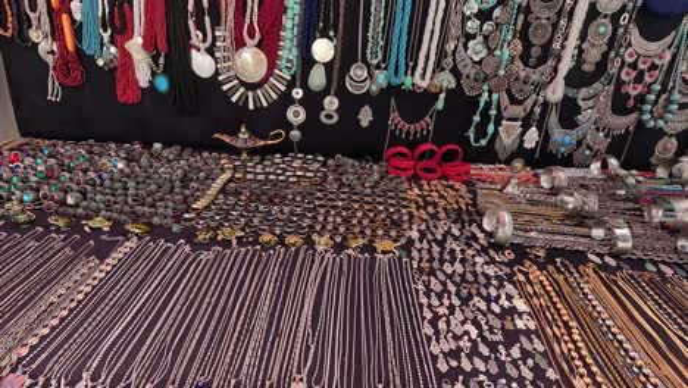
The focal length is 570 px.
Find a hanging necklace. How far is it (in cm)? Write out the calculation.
Pixel: (672, 85)
Edge pixels: (651, 127), (687, 18)
Span in the image = √((687 - 651)² + (127 - 18)²) = 115 px
True span ≈ 19.8 cm
Distance = focal length · true span / span in the image = 570 · 19.8 / 115 = 98.1 cm
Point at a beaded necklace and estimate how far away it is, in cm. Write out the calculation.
Pixel: (643, 63)
Edge pixels: (626, 105), (672, 31)
Span in the image = √((672 - 626)² + (105 - 31)²) = 87 px
True span ≈ 14.5 cm
Distance = focal length · true span / span in the image = 570 · 14.5 / 87 = 95.0 cm
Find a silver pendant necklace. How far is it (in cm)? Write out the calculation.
Pixel: (510, 125)
Edge pixels: (500, 159), (531, 94)
Span in the image = √((531 - 500)² + (159 - 94)²) = 72 px
True span ≈ 12.7 cm
Distance = focal length · true span / span in the image = 570 · 12.7 / 72 = 100.5 cm
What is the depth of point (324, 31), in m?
0.951
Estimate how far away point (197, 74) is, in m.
0.988
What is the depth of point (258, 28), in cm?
94.5
